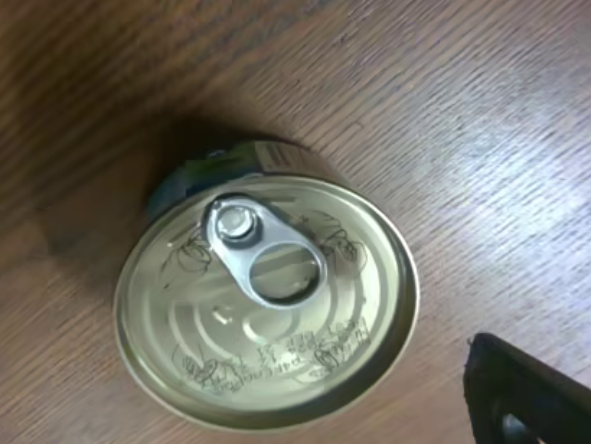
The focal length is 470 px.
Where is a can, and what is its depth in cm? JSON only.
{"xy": [265, 299], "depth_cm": 11.7}
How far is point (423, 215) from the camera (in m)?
0.146
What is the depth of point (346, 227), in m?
0.111
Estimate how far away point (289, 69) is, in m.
0.128
